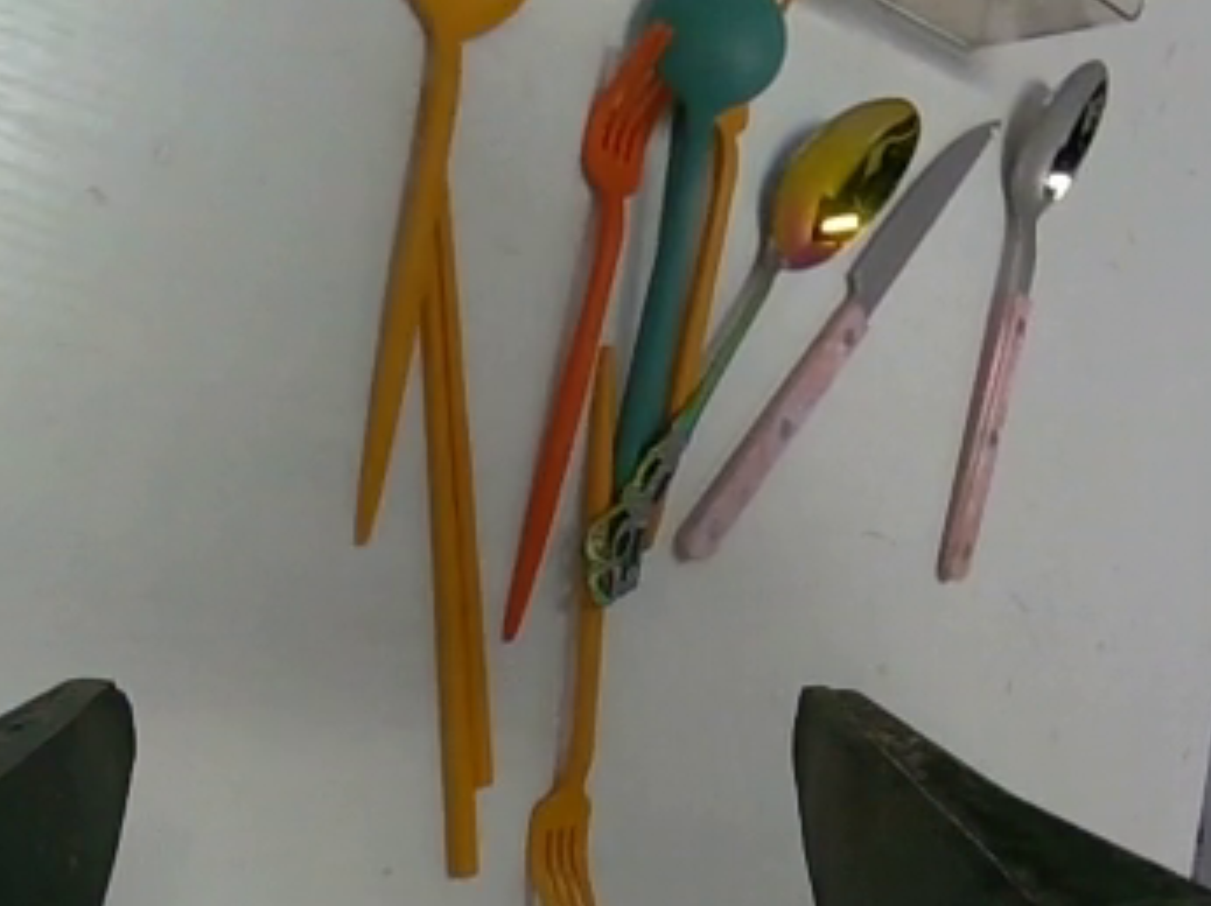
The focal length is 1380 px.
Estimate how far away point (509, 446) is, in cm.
38.4
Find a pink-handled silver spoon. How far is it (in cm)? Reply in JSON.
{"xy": [1048, 155], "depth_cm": 53.3}
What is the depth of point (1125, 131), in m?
0.60
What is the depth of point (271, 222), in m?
0.33
